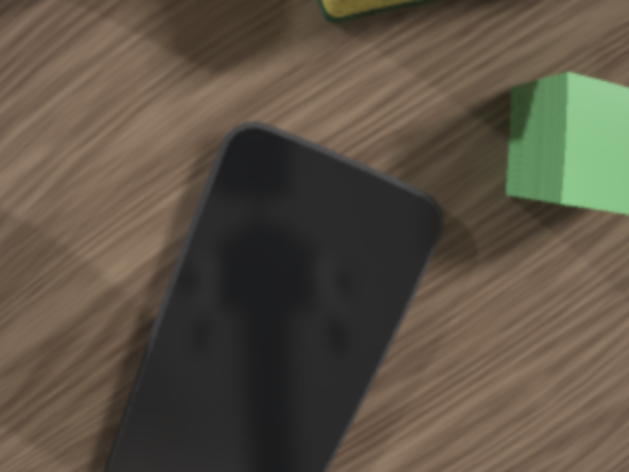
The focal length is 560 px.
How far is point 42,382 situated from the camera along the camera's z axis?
0.552 feet

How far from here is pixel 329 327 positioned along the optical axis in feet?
0.552

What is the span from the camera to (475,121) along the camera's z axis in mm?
174

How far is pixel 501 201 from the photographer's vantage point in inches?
7.00

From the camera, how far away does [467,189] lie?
0.176 metres

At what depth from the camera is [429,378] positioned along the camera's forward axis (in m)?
0.183

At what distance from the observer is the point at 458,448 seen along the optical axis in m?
0.188
